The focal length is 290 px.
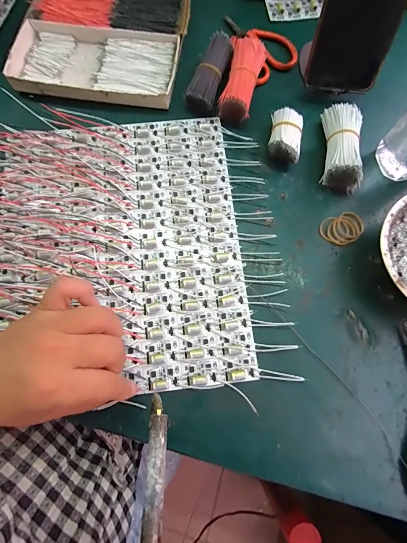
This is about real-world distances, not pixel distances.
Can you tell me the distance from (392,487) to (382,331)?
12.9 centimetres

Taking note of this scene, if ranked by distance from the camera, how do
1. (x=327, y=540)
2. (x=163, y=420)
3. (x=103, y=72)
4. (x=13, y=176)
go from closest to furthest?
(x=163, y=420) → (x=13, y=176) → (x=103, y=72) → (x=327, y=540)

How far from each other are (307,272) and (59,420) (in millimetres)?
297

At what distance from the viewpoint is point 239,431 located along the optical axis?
0.834ft

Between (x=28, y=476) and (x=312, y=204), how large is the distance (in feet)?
1.200

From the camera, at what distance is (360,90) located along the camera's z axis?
12.84 inches

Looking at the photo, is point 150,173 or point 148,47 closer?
point 150,173

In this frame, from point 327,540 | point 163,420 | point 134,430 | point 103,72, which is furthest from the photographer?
point 327,540

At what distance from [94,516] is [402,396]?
29.9 centimetres

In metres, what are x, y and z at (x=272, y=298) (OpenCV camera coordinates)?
(0.068, 0.026, 0.286)

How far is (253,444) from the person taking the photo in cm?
25.1

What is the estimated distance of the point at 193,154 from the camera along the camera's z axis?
323 mm

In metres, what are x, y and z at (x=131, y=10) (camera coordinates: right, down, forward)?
(-0.089, -0.325, 0.364)

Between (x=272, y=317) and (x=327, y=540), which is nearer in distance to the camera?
(x=272, y=317)

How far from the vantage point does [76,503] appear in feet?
0.831

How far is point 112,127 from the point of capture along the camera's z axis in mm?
329

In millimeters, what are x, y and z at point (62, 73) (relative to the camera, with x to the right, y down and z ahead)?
(-170, -238, 350)

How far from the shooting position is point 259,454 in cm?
24.9

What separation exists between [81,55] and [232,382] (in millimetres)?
417

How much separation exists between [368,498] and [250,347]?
6.02 inches

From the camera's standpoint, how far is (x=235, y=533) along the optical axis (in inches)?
31.88

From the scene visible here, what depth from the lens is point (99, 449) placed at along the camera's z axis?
0.305m

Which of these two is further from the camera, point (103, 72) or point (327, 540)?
point (327, 540)
